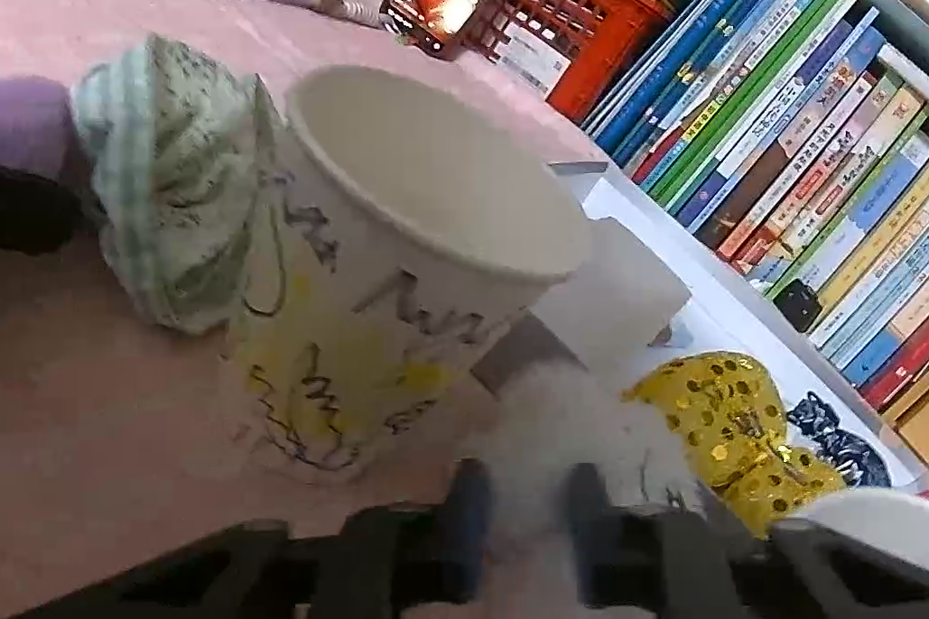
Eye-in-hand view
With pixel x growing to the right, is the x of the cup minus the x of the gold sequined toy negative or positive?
Negative
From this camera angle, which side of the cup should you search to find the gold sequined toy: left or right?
Right
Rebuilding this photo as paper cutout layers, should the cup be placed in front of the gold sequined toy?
Yes
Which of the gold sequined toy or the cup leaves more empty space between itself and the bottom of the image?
The cup
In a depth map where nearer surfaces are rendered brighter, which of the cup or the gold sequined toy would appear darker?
The gold sequined toy
